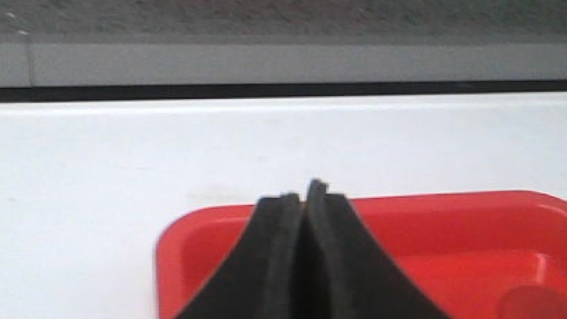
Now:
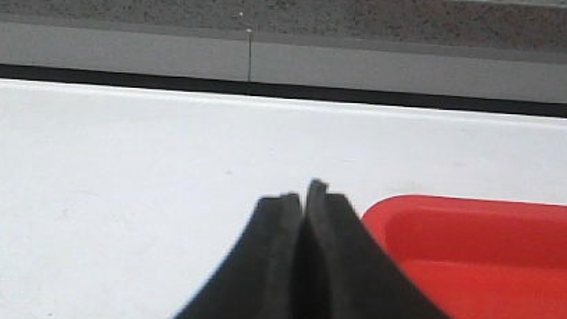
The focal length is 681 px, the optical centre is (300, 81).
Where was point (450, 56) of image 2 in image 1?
[246, 44]
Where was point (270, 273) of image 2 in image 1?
on the gripper
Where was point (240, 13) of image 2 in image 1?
[9, 14]
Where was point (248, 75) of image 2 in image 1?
[30, 80]
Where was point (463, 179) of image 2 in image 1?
[264, 173]
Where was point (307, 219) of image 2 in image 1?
on the gripper
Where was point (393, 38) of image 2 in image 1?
[186, 31]
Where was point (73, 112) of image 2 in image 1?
out of view
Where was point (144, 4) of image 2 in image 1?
out of view
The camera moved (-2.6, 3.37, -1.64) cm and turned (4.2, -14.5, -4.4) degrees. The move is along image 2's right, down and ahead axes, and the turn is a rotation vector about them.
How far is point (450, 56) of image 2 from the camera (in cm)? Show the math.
Same point in image 1: (246, 44)
Lens distortion: small
Without the rotation = (246, 44) rotated by (-4.2, 14.5, 4.4) degrees = (421, 97)
Disparity in y = 97 − 56 = 41 px
Pixels from centre = 97 − 81 = 16 px
Depth = (focal length × move down − pixels from centre × move ahead) ÷ disparity = (681 × 3.37 − 16 × (-1.64)) ÷ 41 = (2294.97 − (-26.24)) ÷ 41 = 2321.21 ÷ 41 = 56.6 cm
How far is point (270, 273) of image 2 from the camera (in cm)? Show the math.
Same point in image 1: it moves with the camera, so can't triangulate
Depth by eye ≈ 9.2 cm
